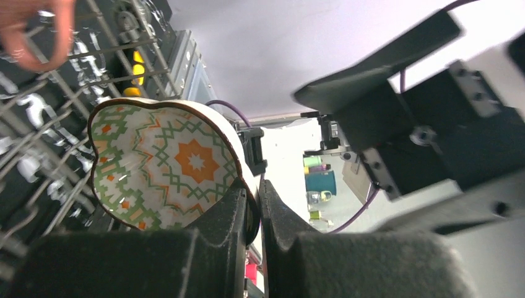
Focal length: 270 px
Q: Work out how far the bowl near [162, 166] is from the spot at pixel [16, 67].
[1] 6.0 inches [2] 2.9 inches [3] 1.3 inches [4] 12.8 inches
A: 1
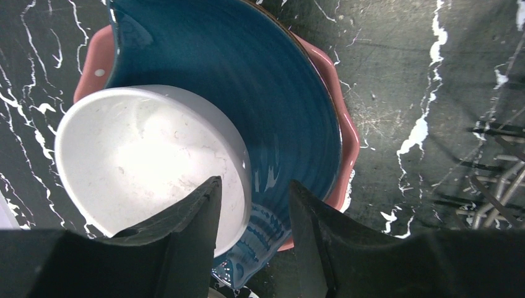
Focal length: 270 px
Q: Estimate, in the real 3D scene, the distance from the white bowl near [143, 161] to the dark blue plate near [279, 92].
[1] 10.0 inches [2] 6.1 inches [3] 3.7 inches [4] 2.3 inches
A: 3
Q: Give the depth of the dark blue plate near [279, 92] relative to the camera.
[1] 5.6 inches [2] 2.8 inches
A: 1
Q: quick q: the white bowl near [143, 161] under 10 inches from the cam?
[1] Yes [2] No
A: 1
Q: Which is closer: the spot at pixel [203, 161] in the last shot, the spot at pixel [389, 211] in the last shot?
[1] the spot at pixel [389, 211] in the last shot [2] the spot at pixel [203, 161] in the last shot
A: 2
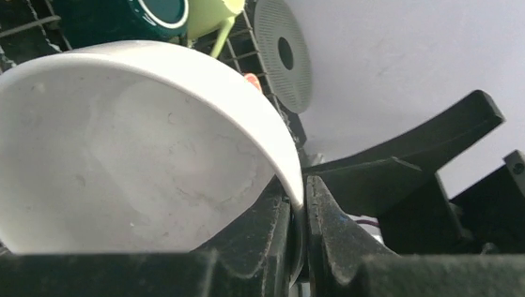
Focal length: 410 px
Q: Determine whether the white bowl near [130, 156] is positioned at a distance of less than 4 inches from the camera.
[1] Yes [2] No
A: 2
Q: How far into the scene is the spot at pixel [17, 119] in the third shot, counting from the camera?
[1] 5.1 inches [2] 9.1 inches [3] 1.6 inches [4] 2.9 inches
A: 1
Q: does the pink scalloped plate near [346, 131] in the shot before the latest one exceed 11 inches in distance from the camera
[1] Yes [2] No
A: 2
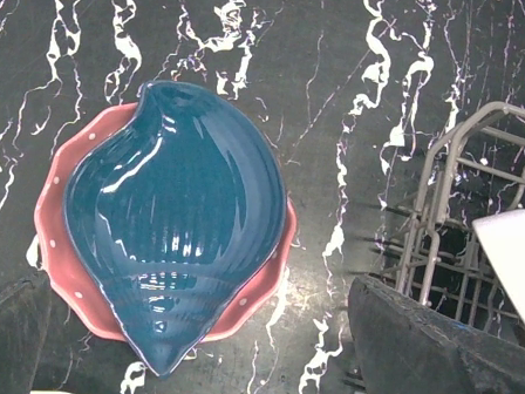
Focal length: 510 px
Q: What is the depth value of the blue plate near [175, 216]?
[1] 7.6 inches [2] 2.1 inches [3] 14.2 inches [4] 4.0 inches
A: 3
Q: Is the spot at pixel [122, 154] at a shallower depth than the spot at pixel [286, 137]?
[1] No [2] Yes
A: 2
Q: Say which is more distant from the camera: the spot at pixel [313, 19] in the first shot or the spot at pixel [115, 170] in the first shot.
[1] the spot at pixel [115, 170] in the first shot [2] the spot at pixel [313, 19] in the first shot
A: 2
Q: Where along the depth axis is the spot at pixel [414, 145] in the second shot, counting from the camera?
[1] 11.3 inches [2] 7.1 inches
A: 2
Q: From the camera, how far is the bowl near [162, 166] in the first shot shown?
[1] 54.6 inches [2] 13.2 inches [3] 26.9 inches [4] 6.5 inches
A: 4
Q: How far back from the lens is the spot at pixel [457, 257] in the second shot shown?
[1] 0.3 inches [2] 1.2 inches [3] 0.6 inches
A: 2
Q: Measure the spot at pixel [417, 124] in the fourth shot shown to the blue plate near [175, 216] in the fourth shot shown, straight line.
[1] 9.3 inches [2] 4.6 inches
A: 1
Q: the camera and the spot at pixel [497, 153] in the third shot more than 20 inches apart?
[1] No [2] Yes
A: 2
